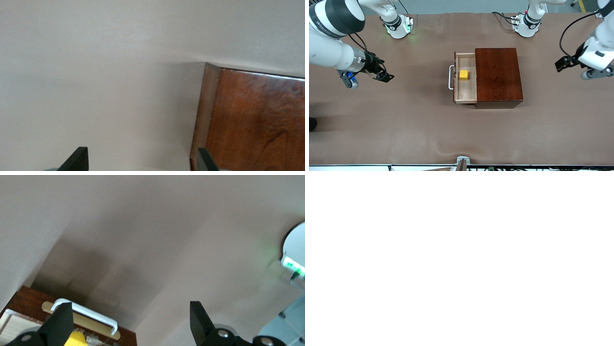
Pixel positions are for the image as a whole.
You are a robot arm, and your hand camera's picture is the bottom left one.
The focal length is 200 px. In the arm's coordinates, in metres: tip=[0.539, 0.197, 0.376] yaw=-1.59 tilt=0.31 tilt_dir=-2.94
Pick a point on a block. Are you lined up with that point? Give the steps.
Block: at (75, 344)
Where the gripper would land: (128, 197)
Offset right in the picture ≈ -0.140 m
Offset up in the picture ≈ -0.310 m
Picture right, in the arm's axes = (cos(yaw), sin(yaw)) = (cos(-1.59), sin(-1.59)) = (-0.019, -1.000)
Picture up, in the arm's axes = (-sin(yaw), cos(yaw)) = (1.000, -0.019)
Move = offset right · picture right + offset up · picture up = -0.140 · (-0.019, -1.000) + (-0.310) · (1.000, -0.019) = (-0.307, 0.146) m
New position = tip + move = (0.539, 0.197) + (-0.307, 0.146) = (0.232, 0.343) m
Length of the move = √((-0.307)² + 0.146²) = 0.340 m
Lined up (within 0.02 m)? 0.340 ≥ 0.02, so no
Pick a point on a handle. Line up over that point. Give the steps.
Handle: at (84, 313)
Where the gripper would land: (128, 197)
Offset right in the picture ≈ -0.112 m
Offset up in the picture ≈ -0.236 m
Picture right, in the arm's axes = (cos(yaw), sin(yaw)) = (cos(-1.59), sin(-1.59)) = (-0.019, -1.000)
Picture up, in the arm's axes = (-sin(yaw), cos(yaw)) = (1.000, -0.019)
Move = offset right · picture right + offset up · picture up = -0.112 · (-0.019, -1.000) + (-0.236) · (1.000, -0.019) = (-0.234, 0.116) m
New position = tip + move = (0.539, 0.197) + (-0.234, 0.116) = (0.305, 0.313) m
Length of the move = √((-0.234)² + 0.116²) = 0.261 m
Lined up before moving (within 0.02 m)? 0.261 ≥ 0.02, so no
